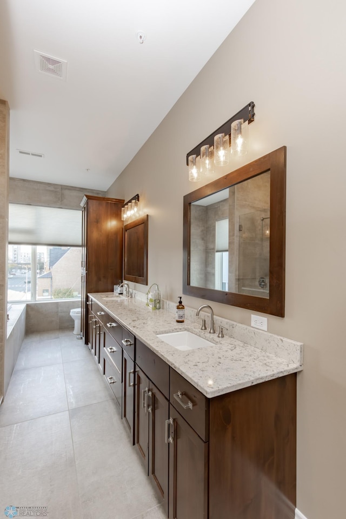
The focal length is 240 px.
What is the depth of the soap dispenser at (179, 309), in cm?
198.0
